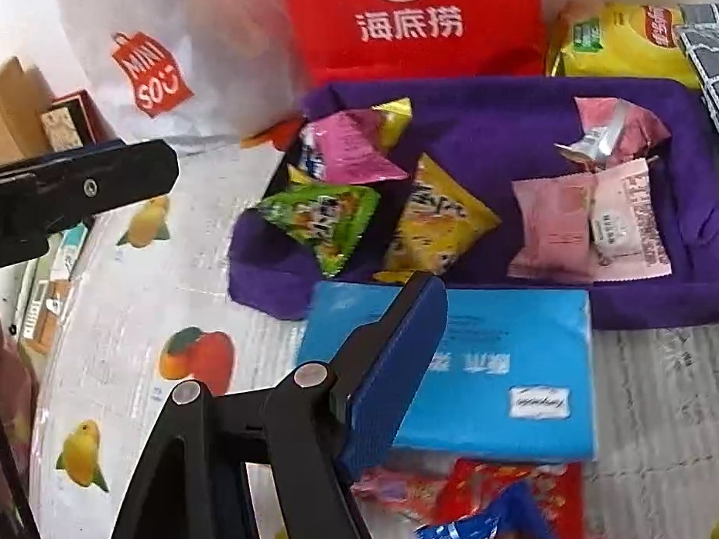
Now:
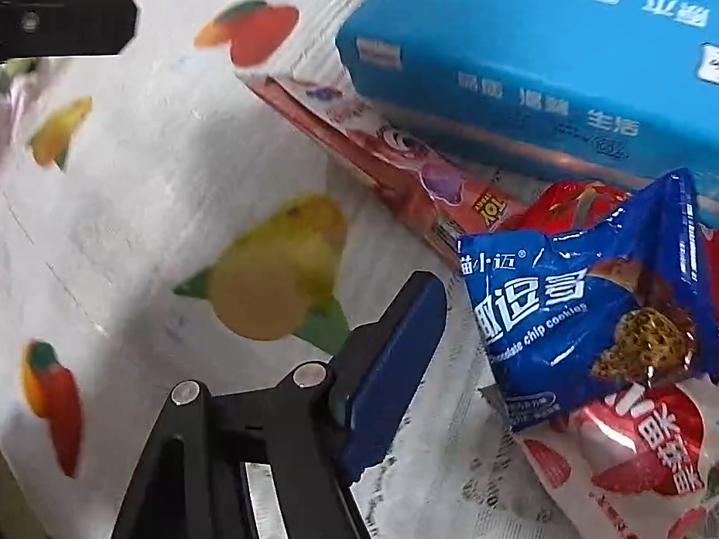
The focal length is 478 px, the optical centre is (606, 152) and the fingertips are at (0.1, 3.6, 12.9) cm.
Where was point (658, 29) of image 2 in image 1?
[478, 385]
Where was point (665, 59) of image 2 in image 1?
[488, 408]
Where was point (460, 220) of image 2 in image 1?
[412, 506]
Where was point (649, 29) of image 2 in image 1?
[472, 387]
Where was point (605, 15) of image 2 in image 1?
[443, 383]
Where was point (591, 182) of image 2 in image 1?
[478, 464]
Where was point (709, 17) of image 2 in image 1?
[510, 361]
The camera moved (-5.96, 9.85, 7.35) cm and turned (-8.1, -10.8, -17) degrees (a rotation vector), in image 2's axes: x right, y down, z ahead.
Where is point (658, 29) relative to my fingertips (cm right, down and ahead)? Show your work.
In image 1: (478, 385)
Lens distortion: too large to triangulate
Estimated depth ≈ 14.1 cm
Right of the camera = (x − centre x) × depth ÷ focal length = (658 − 606) × 14.1 ÷ 478 = 1.5 cm
Down from the camera = (y − centre y) × depth ÷ focal length = (29 − 152) × 14.1 ÷ 478 = -3.6 cm
From the fingertips = (right, down, depth) − fingertips = (1.5, -3.6, 14.1) − (0.1, 3.6, 12.9) = (1.4, -7.2, 1.2) cm
Would closing now pinch that exact spot? no
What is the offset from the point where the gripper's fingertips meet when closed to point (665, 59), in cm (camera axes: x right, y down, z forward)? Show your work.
In image 1: (488, 408)
Lens distortion: too large to triangulate
Estimated depth ≈ 13.5 cm
Right of the camera = (x − centre x) × depth ÷ focal length = (665 − 606) × 13.5 ÷ 478 = 1.7 cm
Down from the camera = (y − centre y) × depth ÷ focal length = (59 − 152) × 13.5 ÷ 478 = -2.6 cm
From the fingertips = (right, down, depth) − fingertips = (1.7, -2.6, 13.5) − (0.1, 3.6, 12.9) = (1.6, -6.2, 0.6) cm
Would closing now pinch that exact spot? no
